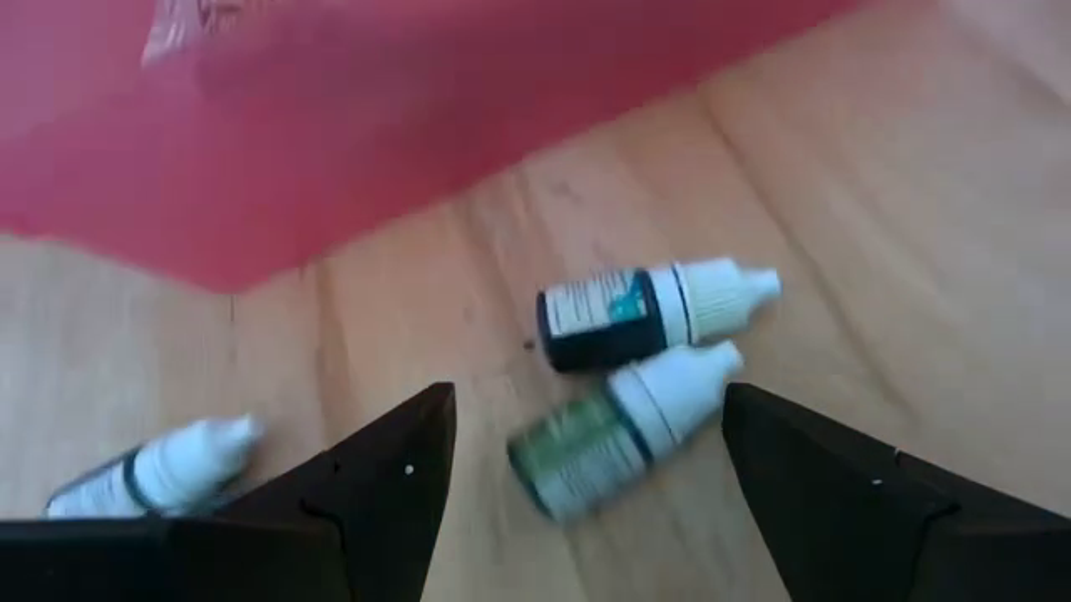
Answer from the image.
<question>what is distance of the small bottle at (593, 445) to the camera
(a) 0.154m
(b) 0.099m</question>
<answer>b</answer>
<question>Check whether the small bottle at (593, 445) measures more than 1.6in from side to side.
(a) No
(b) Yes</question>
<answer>a</answer>
